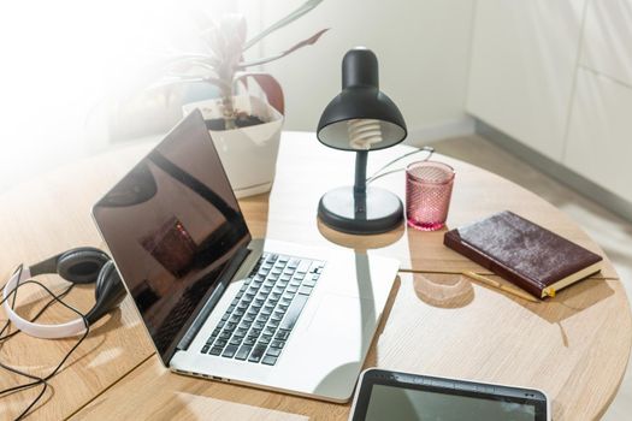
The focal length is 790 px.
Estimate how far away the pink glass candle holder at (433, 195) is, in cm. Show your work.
Edges: (430, 160), (430, 230)
Actual span ≈ 11.6 cm
Span in the image = 230 - 160 = 70 px
Distance from the camera = focal length * actual span / span in the image = 790 * 11.6 / 70 = 130.9 cm
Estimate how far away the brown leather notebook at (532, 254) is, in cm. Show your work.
Edges: (444, 236), (602, 260)
Actual span ≈ 24.5 cm
Span in the image = sqrt((602 - 444)^2 + (260 - 236)^2) = 160 px
Distance from the camera = focal length * actual span / span in the image = 790 * 24.5 / 160 = 121.0 cm
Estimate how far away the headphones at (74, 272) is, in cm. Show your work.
Edges: (7, 316), (121, 280)
Actual span ≈ 17.3 cm
Span in the image = sqrt((121 - 7)^2 + (316 - 280)^2) = 120 px
Distance from the camera = focal length * actual span / span in the image = 790 * 17.3 / 120 = 113.9 cm
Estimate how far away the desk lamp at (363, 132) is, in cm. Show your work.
Edges: (361, 47), (361, 234)
Actual span ≈ 29.5 cm
Span in the image = 234 - 47 = 187 px
Distance from the camera = focal length * actual span / span in the image = 790 * 29.5 / 187 = 124.6 cm
